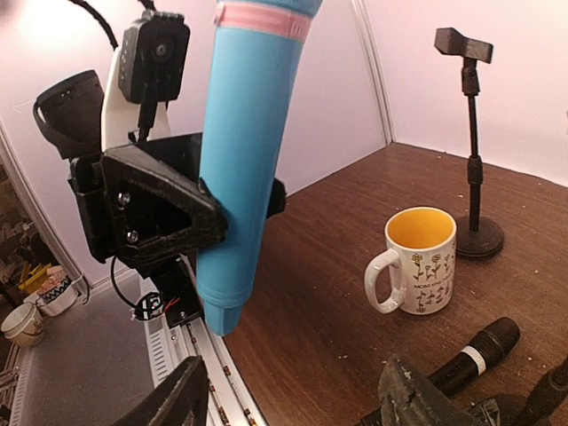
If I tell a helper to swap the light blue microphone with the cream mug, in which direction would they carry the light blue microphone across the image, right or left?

right

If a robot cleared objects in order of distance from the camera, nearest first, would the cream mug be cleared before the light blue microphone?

no

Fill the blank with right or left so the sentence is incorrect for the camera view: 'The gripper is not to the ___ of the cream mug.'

left

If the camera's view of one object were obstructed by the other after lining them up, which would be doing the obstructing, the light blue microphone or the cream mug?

the light blue microphone

